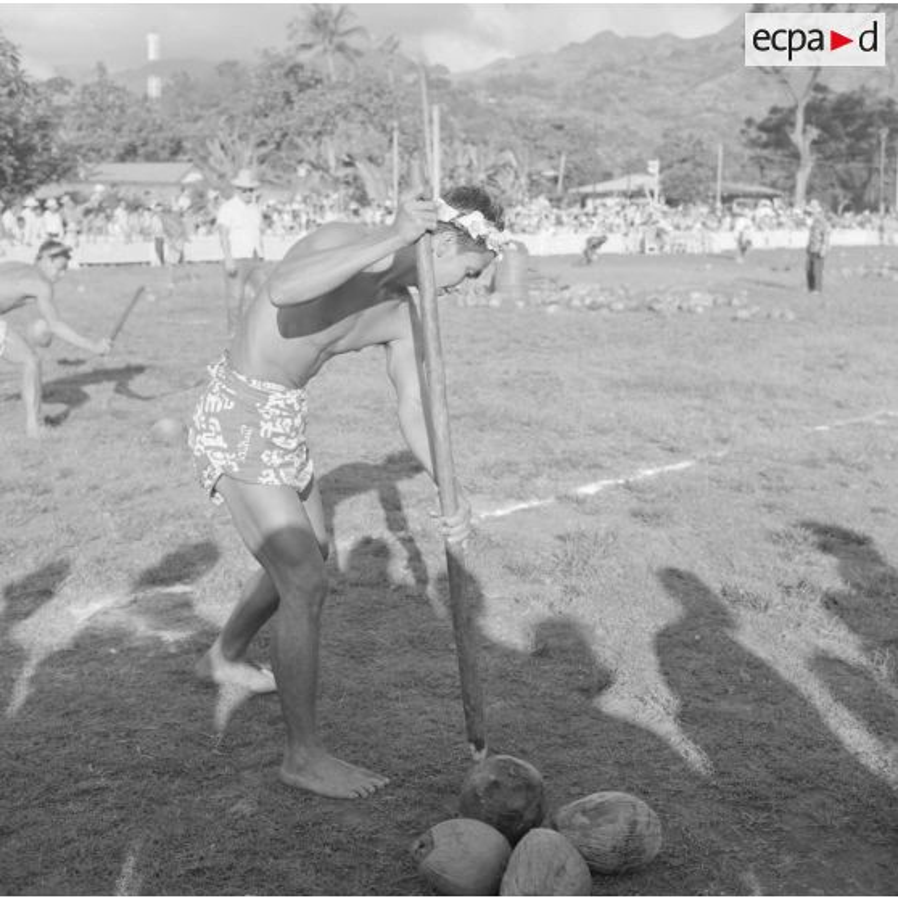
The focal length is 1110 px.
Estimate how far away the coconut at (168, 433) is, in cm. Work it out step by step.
Edges: (152, 431), (184, 431)
Physical size ≈ 26.8 cm
Apparent size = 184 - 152 = 32 px
Depth = focal length · physical size / apparent size = 1110 · 26.8 / 32 = 929.6 cm
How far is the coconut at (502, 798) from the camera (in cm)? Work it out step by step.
Edges: (509, 755), (510, 841)
Physical size ≈ 26.6 cm
Apparent size = √((510 - 509)² + (841 - 755)²) = 86 px
Depth = focal length · physical size / apparent size = 1110 · 26.6 / 86 = 343.3 cm
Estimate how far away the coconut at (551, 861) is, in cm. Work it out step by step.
Edges: (501, 879), (592, 879)
Physical size ≈ 24.7 cm
Apparent size = 592 - 501 = 91 px
Depth = focal length · physical size / apparent size = 1110 · 24.7 / 91 = 301.3 cm
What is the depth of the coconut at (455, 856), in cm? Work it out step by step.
Edges: (412, 850), (511, 850)
Physical size ≈ 28.1 cm
Apparent size = 511 - 412 = 99 px
Depth = focal length · physical size / apparent size = 1110 · 28.1 / 99 = 315.1 cm
